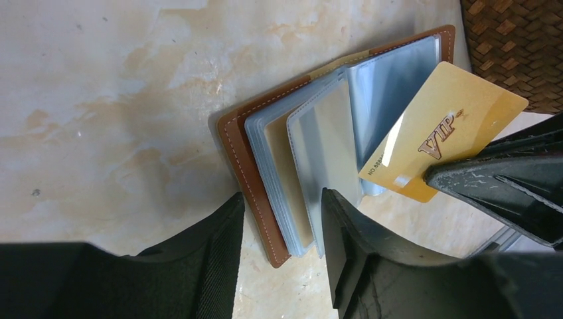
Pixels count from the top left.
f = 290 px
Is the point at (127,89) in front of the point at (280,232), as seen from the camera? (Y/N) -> Y
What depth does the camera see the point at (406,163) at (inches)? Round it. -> 7
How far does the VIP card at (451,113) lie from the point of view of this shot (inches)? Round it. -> 6
